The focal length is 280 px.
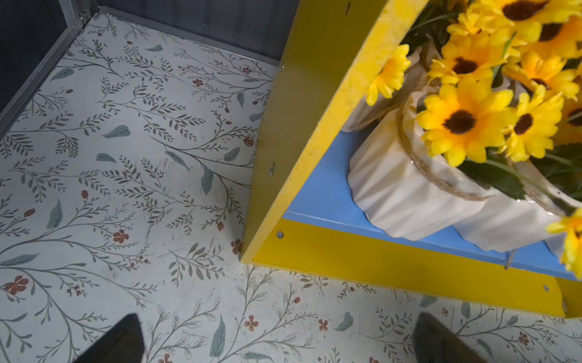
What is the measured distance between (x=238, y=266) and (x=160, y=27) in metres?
0.407

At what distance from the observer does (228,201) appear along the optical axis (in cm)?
35.5

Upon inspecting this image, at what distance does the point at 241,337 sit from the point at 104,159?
0.825 feet

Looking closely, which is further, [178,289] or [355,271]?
[355,271]

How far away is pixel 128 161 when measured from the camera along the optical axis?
33.5cm

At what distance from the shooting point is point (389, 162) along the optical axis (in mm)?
198

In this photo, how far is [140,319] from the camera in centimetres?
26.9

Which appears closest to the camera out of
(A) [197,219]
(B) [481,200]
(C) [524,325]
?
(B) [481,200]

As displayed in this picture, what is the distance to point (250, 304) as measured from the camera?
0.309 m

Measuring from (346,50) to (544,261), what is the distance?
0.979 feet

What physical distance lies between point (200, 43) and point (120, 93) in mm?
169

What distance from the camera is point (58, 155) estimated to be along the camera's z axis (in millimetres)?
311

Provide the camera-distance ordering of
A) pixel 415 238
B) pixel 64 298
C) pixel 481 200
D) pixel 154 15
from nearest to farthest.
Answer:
pixel 481 200, pixel 415 238, pixel 64 298, pixel 154 15

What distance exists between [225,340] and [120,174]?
0.703 feet

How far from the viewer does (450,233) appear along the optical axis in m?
0.256

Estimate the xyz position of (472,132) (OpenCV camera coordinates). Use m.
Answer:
(0.083, -0.022, 0.132)

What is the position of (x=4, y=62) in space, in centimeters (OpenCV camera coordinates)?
(-37.8, -14.7, 33.9)

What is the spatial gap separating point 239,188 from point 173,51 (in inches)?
10.10

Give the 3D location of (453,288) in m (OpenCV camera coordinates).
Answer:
(0.220, 0.136, 0.398)

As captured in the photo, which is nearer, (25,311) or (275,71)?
(25,311)

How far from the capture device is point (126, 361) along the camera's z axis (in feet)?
0.278

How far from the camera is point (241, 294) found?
0.311m

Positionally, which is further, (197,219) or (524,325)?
(524,325)
